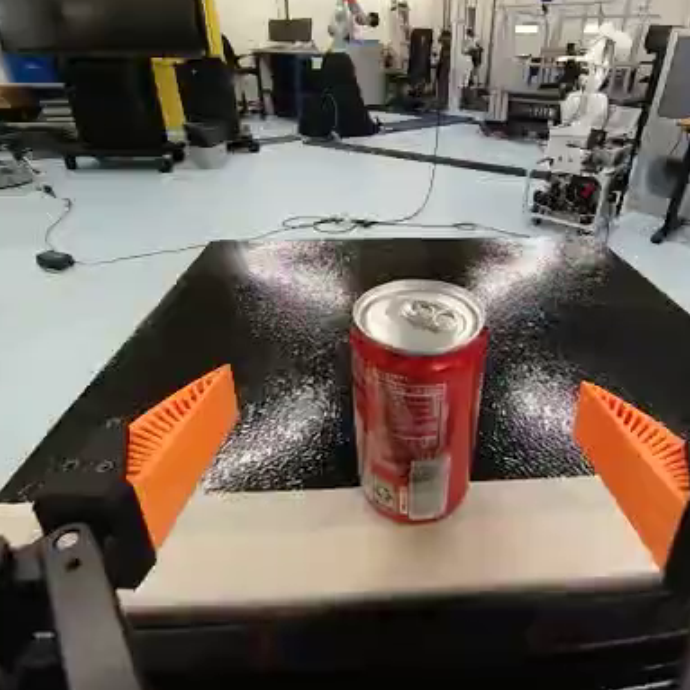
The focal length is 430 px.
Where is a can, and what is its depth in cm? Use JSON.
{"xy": [418, 337], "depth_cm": 16.5}
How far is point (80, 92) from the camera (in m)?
3.520
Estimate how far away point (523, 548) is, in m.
0.196
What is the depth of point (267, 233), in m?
2.643
